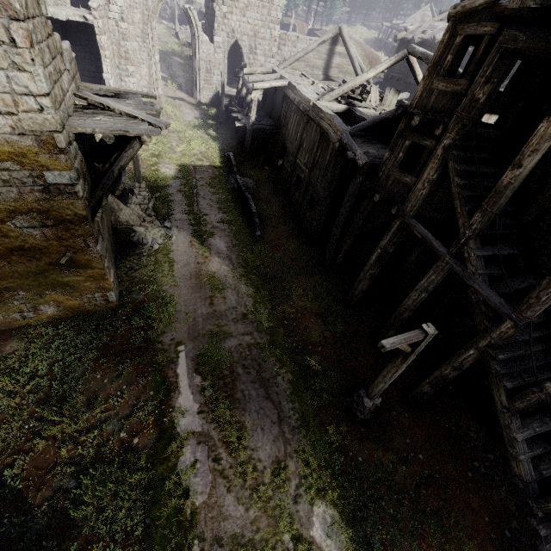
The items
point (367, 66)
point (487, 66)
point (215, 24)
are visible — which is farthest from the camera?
point (367, 66)

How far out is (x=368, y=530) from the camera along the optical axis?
7414 mm

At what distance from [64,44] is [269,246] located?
1075 cm

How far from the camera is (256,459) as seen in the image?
810cm

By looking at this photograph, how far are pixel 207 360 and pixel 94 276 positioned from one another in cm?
489

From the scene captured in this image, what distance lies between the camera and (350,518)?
7.59 m

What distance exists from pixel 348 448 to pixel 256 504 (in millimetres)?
3227

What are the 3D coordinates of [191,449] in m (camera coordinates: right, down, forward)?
(-2.43, 5.04, 7.96)

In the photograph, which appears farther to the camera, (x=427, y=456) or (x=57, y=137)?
(x=427, y=456)

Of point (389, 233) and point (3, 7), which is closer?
point (3, 7)

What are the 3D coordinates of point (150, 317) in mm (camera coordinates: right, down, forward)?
(-4923, 1641, 10828)

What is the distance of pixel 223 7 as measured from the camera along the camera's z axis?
77.7 feet

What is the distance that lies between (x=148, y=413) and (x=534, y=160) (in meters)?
12.4

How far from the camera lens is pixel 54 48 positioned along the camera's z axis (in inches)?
288

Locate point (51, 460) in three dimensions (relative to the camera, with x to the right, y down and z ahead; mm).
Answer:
(-6229, 5129, 7652)

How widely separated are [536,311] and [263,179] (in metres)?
17.3

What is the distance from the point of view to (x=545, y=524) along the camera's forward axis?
22.1 ft

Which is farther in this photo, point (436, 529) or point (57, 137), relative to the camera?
point (436, 529)

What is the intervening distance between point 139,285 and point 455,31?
13.9 metres

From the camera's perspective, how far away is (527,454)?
6.99m

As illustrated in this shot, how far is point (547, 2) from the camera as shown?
5.48 metres

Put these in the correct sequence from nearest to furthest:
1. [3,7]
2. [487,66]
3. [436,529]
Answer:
1. [3,7]
2. [487,66]
3. [436,529]

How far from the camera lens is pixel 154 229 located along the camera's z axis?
14.0 m
